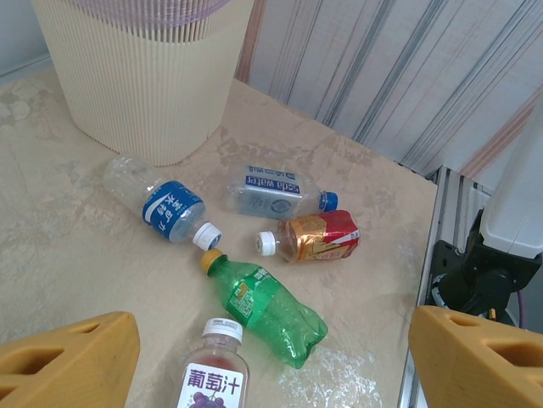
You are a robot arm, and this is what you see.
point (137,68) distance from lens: 35.0 centimeters
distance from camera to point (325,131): 65.1 centimeters
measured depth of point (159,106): 39.2 centimeters
